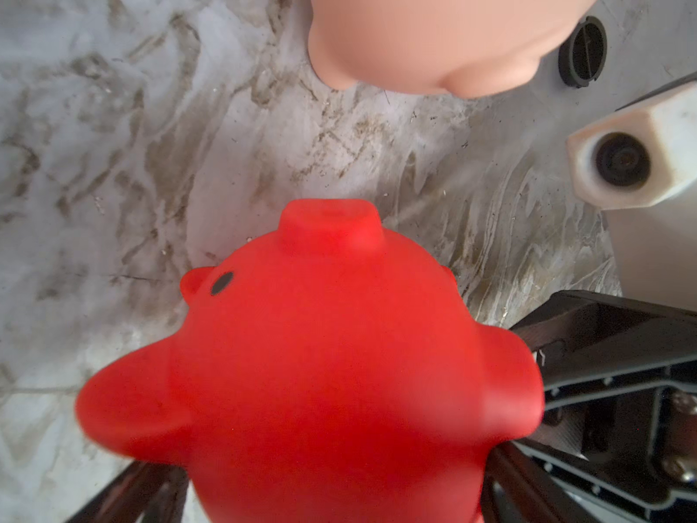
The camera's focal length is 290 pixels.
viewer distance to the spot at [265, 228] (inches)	5.5
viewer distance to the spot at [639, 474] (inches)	4.1
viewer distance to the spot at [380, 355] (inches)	2.5
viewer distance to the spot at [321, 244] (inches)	2.9
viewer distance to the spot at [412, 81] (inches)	4.0
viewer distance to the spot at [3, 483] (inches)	4.4
